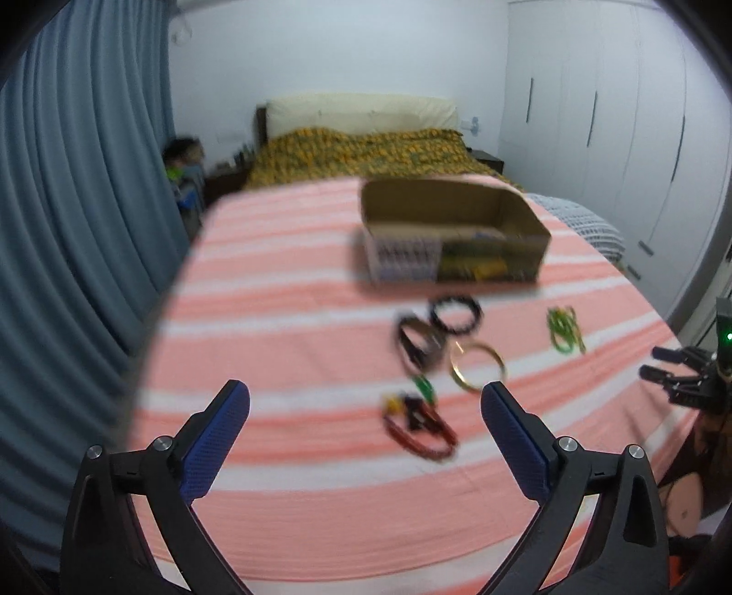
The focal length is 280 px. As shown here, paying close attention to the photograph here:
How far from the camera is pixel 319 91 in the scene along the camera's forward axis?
1855mm

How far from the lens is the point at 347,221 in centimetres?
55.2

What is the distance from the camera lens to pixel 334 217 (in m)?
0.567

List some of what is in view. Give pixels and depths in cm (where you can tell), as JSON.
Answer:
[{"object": "pink-striped bedspread", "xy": [284, 348], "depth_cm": 32.1}, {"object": "open cardboard box", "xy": [453, 229]}, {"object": "gold bangle", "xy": [477, 366]}, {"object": "dark band", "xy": [419, 343]}, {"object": "black bead bracelet", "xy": [456, 315]}, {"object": "red bracelet", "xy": [419, 430]}]

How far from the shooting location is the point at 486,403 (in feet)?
0.344

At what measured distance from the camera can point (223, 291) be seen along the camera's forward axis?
396 mm

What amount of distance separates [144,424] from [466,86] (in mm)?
3105

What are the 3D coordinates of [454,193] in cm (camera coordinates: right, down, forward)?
(17.4, -21.1, 49.6)

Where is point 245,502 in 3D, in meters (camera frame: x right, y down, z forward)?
(-0.104, 0.177, 0.189)

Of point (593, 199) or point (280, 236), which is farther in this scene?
point (593, 199)

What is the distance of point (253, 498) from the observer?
0.192 m

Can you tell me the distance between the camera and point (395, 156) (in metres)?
1.907

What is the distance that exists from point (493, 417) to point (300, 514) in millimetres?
193

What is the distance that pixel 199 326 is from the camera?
34.2 cm

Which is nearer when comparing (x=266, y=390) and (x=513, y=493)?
(x=513, y=493)

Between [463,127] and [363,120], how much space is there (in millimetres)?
1084

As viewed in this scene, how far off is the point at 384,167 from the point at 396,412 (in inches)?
72.05

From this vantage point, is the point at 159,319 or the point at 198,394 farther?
the point at 159,319
